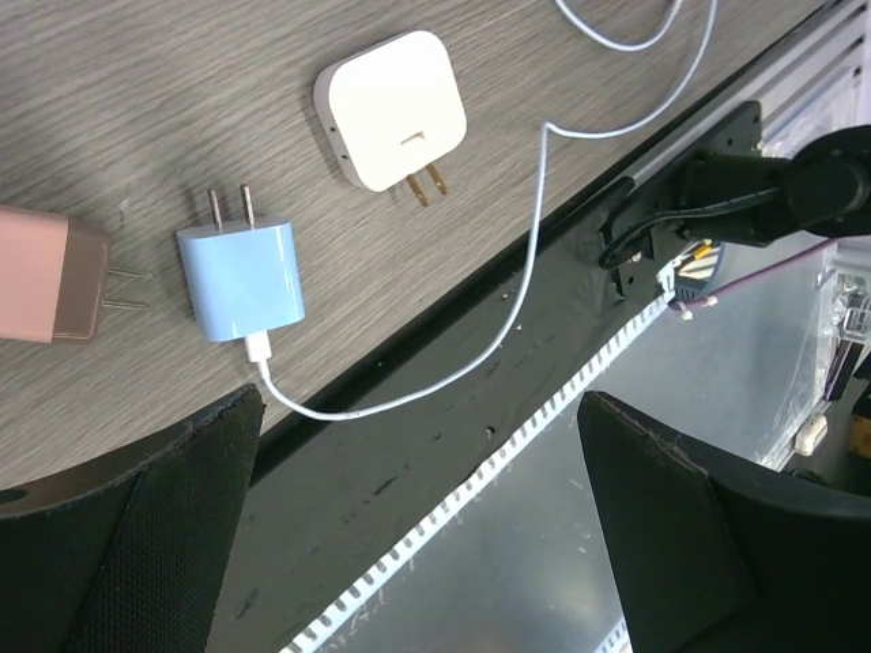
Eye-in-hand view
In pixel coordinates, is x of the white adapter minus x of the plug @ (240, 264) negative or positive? positive
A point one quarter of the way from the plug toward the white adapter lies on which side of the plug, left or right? right
